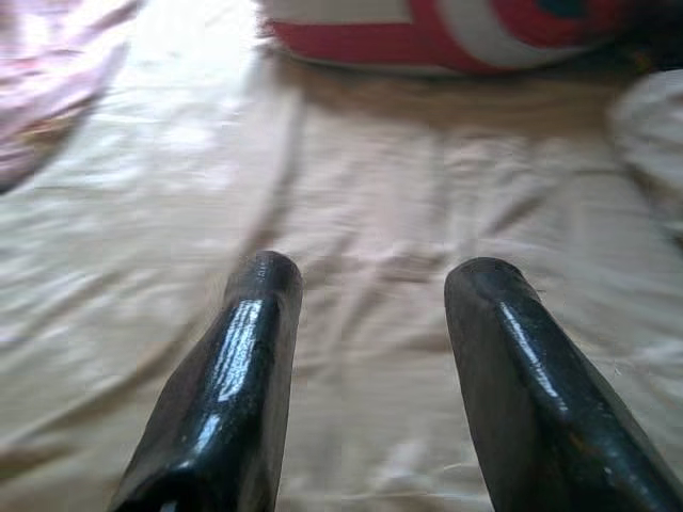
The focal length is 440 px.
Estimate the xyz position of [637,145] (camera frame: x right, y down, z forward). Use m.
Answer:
(0.367, -0.145, 0.537)

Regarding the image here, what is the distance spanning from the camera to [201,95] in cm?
68.4

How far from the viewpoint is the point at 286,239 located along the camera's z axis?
0.48m

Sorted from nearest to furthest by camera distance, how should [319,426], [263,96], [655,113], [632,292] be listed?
[319,426] < [632,292] < [655,113] < [263,96]

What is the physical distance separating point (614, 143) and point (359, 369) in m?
0.48

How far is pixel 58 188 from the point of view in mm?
535

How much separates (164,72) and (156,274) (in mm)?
458

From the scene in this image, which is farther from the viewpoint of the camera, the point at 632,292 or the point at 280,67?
the point at 280,67

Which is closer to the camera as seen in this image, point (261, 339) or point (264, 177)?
point (261, 339)

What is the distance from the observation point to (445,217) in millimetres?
514

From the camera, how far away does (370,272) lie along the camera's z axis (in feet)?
1.49

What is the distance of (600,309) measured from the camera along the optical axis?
16.83 inches

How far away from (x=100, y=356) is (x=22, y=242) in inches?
7.80

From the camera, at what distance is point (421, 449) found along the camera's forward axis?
1.122 ft

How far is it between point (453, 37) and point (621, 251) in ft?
1.26

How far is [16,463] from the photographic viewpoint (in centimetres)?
33.0

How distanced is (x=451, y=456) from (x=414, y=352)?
0.308 feet

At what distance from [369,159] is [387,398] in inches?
13.25

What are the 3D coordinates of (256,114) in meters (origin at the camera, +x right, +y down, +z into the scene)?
(-0.139, -0.221, 0.649)

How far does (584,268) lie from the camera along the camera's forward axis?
0.47 metres

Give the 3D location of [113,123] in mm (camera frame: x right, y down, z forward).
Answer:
(-349, -204, 630)

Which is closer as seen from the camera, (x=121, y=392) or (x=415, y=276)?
(x=121, y=392)

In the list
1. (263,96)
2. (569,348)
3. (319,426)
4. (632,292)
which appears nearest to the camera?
(569,348)
